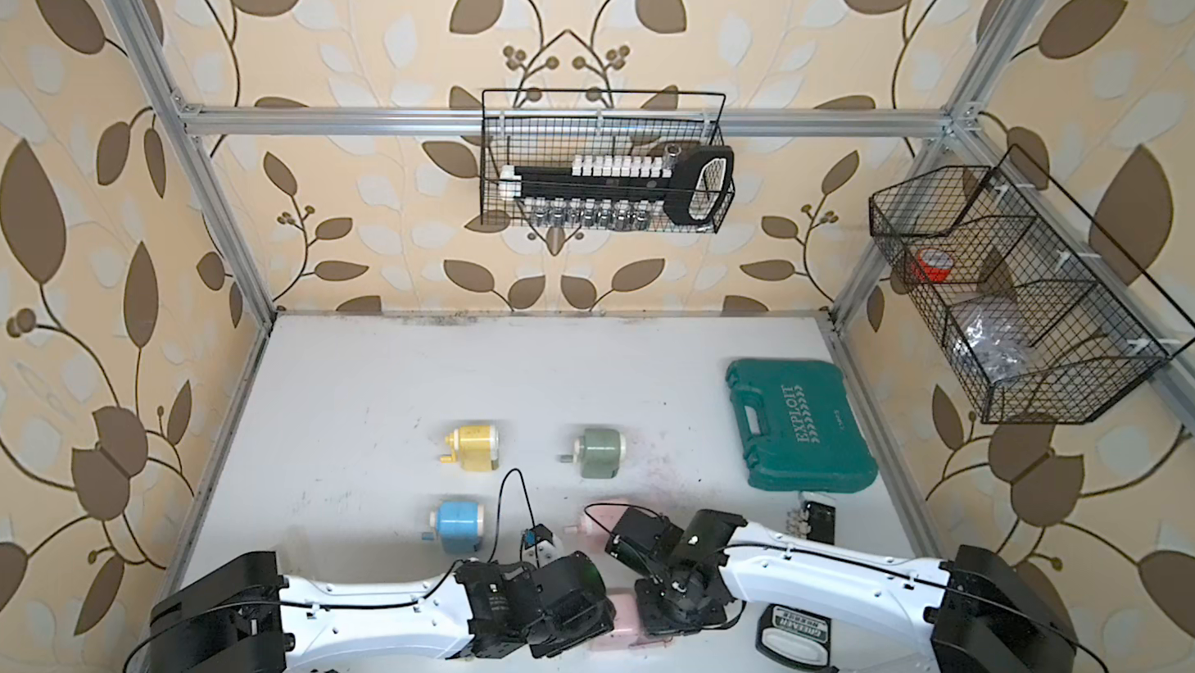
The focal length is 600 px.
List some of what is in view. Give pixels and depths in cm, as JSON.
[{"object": "black socket holder rail", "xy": [694, 180], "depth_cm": 84.7}, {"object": "clear plastic bag", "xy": [979, 341], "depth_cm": 71.5}]
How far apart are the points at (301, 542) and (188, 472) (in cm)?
24.3
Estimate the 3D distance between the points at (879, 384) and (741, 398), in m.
0.335
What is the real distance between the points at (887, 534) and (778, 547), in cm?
51.6
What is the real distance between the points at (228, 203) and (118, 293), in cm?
30.5
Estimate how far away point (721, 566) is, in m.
0.574
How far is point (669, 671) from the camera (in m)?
0.822
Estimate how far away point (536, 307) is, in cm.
125.0
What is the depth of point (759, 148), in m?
0.983
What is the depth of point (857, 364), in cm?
120.9
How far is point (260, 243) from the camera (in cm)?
113.5
